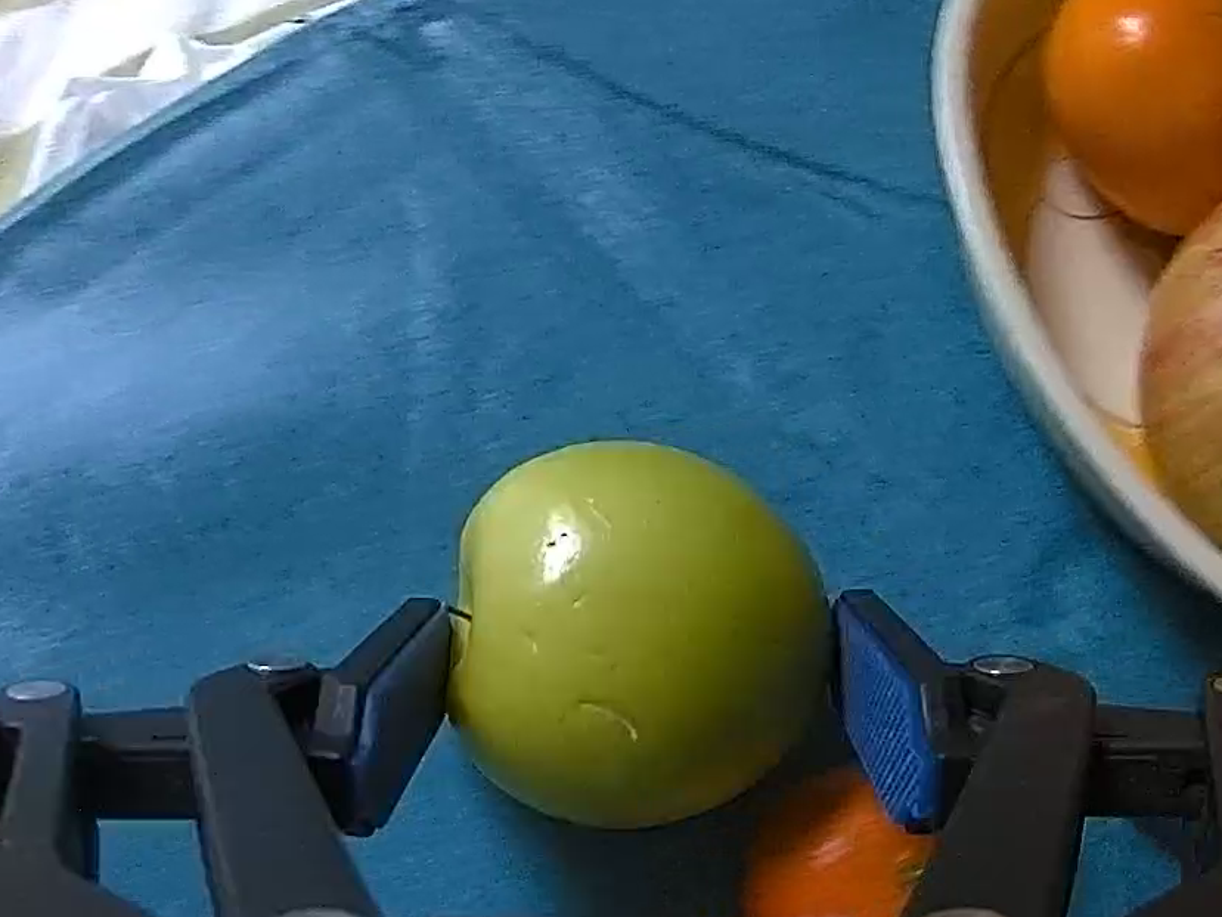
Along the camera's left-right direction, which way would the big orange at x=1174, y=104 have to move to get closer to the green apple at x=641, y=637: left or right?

left

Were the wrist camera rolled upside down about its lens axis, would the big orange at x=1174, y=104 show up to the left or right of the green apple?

left

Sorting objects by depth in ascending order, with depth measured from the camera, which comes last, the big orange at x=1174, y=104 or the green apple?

the big orange

